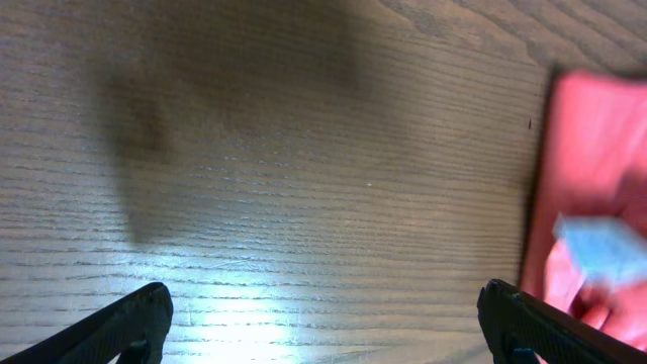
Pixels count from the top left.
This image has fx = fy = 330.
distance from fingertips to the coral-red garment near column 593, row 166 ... 9.1 inches
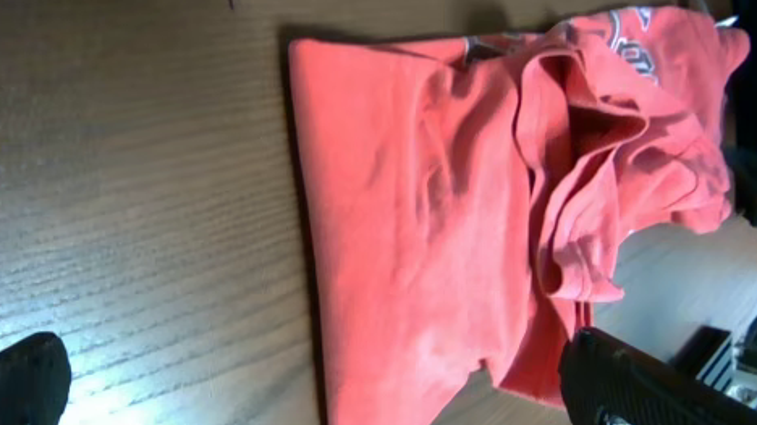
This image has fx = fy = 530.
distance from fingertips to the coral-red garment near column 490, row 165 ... 6.8 inches
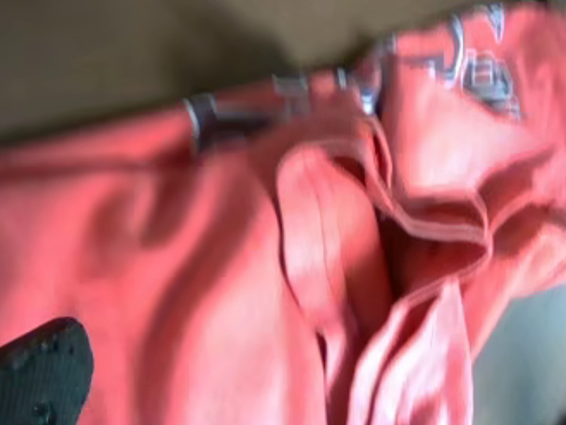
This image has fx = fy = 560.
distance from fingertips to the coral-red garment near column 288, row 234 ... 2.3 inches
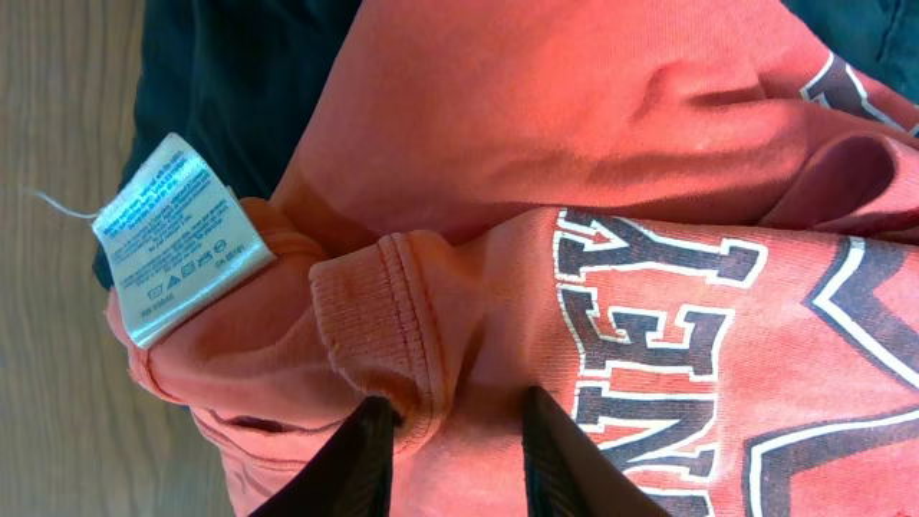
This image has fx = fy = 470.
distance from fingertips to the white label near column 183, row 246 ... 2.8 inches
